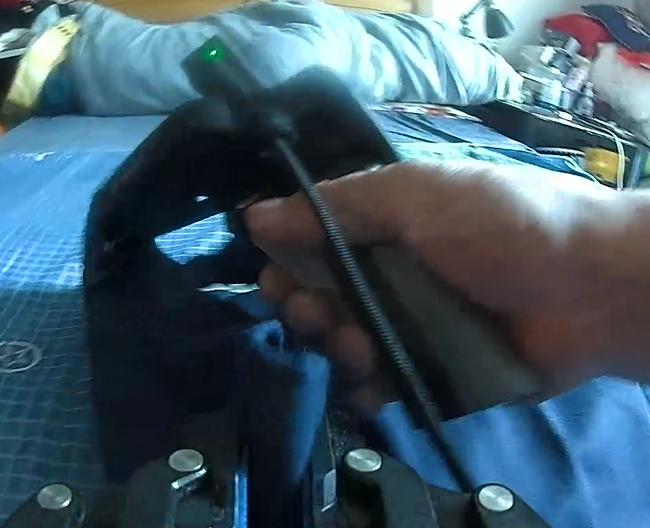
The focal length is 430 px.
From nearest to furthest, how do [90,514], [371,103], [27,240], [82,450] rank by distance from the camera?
[90,514] → [82,450] → [27,240] → [371,103]

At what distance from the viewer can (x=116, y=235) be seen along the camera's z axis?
0.19 meters

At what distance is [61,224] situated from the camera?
16.88 inches

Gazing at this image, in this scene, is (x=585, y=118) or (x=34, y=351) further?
(x=585, y=118)

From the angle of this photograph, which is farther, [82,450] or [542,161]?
[542,161]

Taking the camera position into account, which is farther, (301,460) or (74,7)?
(74,7)

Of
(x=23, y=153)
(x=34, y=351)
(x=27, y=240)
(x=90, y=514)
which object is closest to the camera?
(x=90, y=514)

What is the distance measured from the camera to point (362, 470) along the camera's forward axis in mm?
78

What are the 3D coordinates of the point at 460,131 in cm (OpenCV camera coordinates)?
(38.4, -37.1, 112.4)

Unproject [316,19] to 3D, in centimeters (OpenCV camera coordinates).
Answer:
(-0.7, -65.7, 102.3)

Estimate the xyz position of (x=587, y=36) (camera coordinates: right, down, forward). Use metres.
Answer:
(1.205, -1.026, 1.464)

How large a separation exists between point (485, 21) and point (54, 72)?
4.882ft

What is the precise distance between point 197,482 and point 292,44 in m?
1.08

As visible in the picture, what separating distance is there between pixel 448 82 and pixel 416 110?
138mm

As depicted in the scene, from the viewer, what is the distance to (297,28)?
1.00m

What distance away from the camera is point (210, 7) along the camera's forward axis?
1.30 m

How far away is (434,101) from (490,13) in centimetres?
53.6

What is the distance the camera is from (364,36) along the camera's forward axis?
1.11 meters

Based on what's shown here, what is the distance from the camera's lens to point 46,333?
0.887ft

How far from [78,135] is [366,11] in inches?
46.99

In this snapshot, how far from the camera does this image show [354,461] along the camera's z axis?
81 millimetres

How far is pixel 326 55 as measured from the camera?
102.9 centimetres

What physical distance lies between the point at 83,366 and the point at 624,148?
172.1cm
